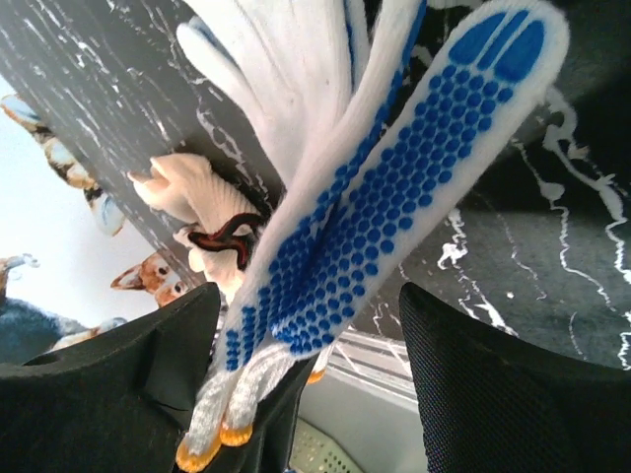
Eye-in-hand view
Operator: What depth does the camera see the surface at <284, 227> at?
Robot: 10.1 cm
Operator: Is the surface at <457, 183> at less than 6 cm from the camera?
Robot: nope
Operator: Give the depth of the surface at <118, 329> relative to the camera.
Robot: 9.5 cm
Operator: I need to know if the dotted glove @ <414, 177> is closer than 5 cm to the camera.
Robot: nope
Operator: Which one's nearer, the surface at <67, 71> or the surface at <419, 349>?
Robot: the surface at <419, 349>
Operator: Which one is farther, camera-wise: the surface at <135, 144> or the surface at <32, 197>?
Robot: the surface at <32, 197>
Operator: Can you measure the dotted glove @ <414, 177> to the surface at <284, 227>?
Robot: 3.5 cm
